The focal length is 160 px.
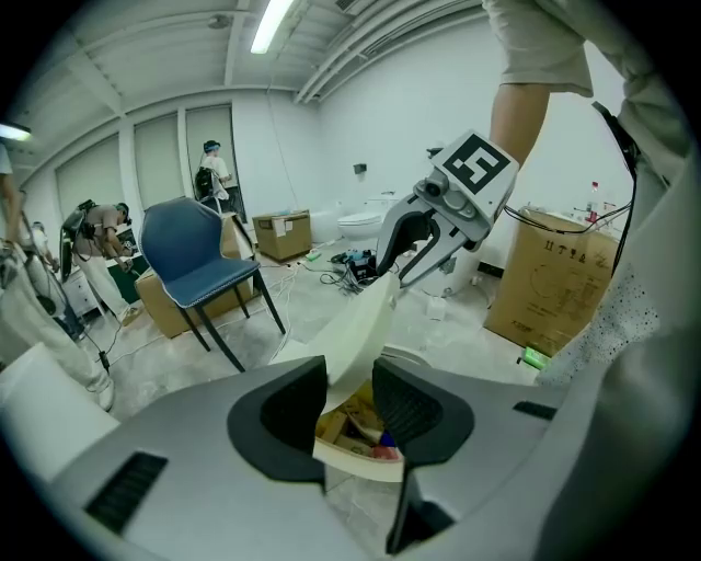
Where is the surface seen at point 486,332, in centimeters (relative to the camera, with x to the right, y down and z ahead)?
(77.6, 30.7, 76.0)

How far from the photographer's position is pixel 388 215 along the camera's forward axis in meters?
0.215

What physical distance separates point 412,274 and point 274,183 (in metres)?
3.081

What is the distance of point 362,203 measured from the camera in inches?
96.56

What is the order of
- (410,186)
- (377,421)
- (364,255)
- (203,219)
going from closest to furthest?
(377,421), (203,219), (364,255), (410,186)

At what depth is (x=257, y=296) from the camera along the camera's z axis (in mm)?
1257

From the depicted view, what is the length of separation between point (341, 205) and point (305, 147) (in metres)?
1.367

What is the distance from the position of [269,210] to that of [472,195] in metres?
3.077

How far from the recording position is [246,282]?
1.138m

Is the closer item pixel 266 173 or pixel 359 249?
pixel 359 249

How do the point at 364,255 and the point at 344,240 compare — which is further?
the point at 344,240

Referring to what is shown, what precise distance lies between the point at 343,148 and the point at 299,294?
246.4 cm

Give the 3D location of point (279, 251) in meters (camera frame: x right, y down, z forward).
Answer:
(-0.780, -0.303, 1.788)

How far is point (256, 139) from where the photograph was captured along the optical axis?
201.0 cm

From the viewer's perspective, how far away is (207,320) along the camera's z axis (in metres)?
0.512

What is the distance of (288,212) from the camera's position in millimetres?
1866

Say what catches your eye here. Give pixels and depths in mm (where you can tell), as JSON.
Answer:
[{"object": "blue chair", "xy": [198, 258], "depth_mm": 720}, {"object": "bin", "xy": [356, 433], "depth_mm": 422}, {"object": "lid", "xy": [367, 319]}]

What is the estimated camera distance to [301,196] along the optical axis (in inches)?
110.62
